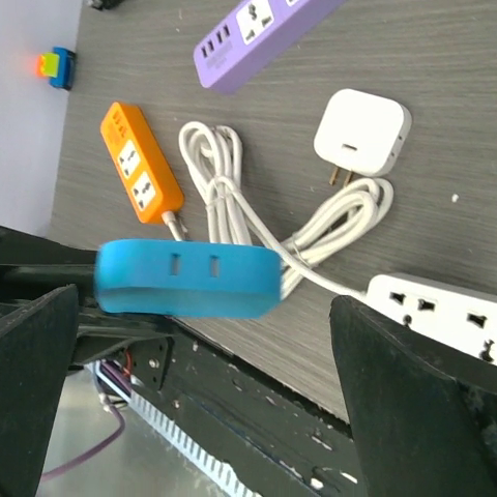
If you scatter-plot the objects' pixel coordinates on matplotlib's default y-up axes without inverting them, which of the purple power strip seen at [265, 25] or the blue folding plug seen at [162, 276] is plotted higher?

the blue folding plug

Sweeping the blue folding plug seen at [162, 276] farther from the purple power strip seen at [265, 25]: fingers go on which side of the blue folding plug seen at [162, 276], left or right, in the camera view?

right

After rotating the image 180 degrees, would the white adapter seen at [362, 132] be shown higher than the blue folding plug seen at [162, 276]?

no

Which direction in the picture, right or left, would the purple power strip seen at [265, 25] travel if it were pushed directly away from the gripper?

right

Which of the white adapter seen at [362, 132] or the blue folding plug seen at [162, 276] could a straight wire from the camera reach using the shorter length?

the blue folding plug

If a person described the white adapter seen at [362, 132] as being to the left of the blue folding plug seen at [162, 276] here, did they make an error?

yes

